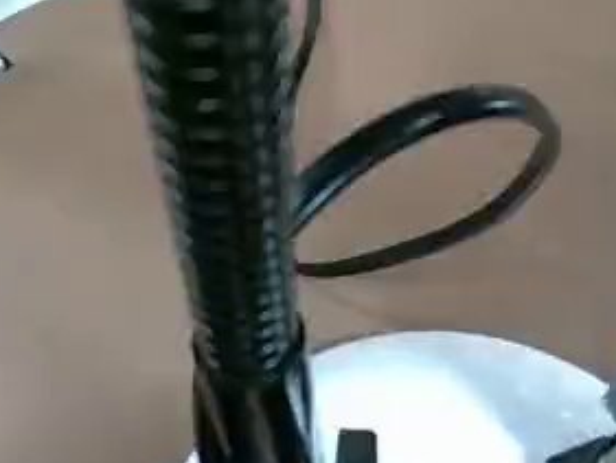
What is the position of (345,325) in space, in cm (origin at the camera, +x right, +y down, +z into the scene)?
(1.1, 2.8, 25.6)

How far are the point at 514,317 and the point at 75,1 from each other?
23.4 centimetres

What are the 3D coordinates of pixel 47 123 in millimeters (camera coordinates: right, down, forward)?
(-96, -40, 319)

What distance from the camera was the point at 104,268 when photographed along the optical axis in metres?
0.275

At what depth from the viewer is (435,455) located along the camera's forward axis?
0.220 meters

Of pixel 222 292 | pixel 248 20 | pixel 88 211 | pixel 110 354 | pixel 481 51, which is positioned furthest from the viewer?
pixel 481 51

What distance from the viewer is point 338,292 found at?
26.4 cm

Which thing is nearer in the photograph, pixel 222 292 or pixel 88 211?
pixel 222 292

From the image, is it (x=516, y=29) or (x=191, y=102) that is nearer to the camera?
(x=191, y=102)

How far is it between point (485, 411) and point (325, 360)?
1.82 inches

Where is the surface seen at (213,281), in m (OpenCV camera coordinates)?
(-0.009, 0.005, 0.084)

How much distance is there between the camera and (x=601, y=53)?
1.094 feet

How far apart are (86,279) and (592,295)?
0.158 metres

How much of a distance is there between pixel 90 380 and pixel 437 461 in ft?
0.331

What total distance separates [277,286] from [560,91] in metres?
0.260

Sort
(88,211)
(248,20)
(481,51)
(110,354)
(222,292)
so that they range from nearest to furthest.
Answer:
(248,20)
(222,292)
(110,354)
(88,211)
(481,51)

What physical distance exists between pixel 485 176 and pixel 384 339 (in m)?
0.079

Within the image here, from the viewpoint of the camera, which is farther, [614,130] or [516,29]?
[516,29]

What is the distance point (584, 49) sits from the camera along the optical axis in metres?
0.335

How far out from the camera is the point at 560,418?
22.4 cm

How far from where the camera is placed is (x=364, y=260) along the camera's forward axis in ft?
0.883

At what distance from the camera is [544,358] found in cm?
23.5

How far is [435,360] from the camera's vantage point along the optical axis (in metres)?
0.238
